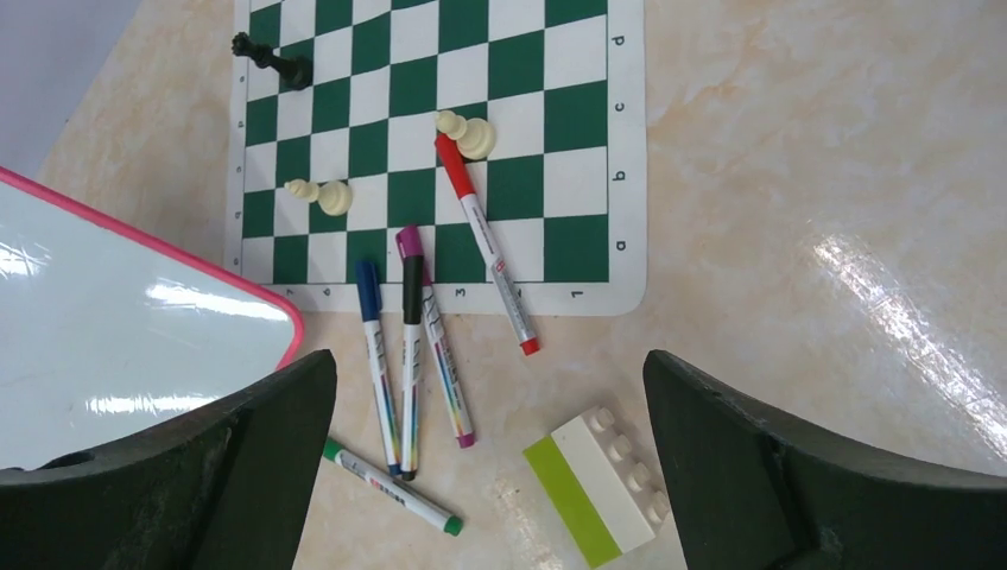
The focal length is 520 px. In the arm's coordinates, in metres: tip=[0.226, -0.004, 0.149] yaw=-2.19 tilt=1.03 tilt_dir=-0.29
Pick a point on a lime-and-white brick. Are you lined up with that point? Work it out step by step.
Lime-and-white brick: pixel (613, 510)
Spot straight below the gripper: (618, 347)
Gap right in the image ≈ 0.005 m
Gap up in the image ≈ -0.075 m
Image right, in the arm's axes = (cos(yaw), sin(yaw)) = (cos(-2.19), sin(-2.19)) = (-0.580, -0.814)
Image up, in the arm's axes = (-sin(yaw), cos(yaw)) = (0.814, -0.580)
Move = gap right × image right + gap up × image up = 0.005 × (-0.580, -0.814) + (-0.075) × (0.814, -0.580) = (-0.064, 0.039) m
Goal = tip + move = (0.226, -0.004) + (-0.064, 0.039) = (0.162, 0.035) m
Distance to move = √((-0.064)² + 0.039²) = 0.075 m
Lined up (within 0.02 m)? 0.075 ≥ 0.02, so no
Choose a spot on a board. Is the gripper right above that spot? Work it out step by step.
Board: pixel (530, 64)
Spot straight below the gripper: (618, 347)
Gap right in the image ≈ -0.048 m
Gap up in the image ≈ 0.165 m
Image right, in the arm's axes = (cos(yaw), sin(yaw)) = (cos(-2.19), sin(-2.19)) = (-0.580, -0.814)
Image up, in the arm's axes = (-sin(yaw), cos(yaw)) = (0.814, -0.580)
Move = gap right × image right + gap up × image up = -0.048 × (-0.580, -0.814) + 0.165 × (0.814, -0.580) = (0.162, -0.057) m
Goal = tip + move = (0.226, -0.004) + (0.162, -0.057) = (0.388, -0.061) m
Distance to move = √(0.162² + (-0.057)²) = 0.172 m
Lined up (within 0.02 m)? 0.172 ≥ 0.02, so no
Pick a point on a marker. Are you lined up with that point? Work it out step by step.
Marker: pixel (449, 153)
Spot straight below the gripper: (618, 347)
Gap right in the image ≈ -0.096 m
Gap up in the image ≈ 0.114 m
Image right, in the arm's axes = (cos(yaw), sin(yaw)) = (cos(-2.19), sin(-2.19)) = (-0.580, -0.814)
Image up, in the arm's axes = (-sin(yaw), cos(yaw)) = (0.814, -0.580)
Move = gap right × image right + gap up × image up = -0.096 × (-0.580, -0.814) + 0.114 × (0.814, -0.580) = (0.148, 0.012) m
Goal = tip + move = (0.226, -0.004) + (0.148, 0.012) = (0.374, 0.008) m
Distance to move = √(0.148² + 0.012²) = 0.148 m
Lined up (within 0.02 m)? 0.148 ≥ 0.02, so no
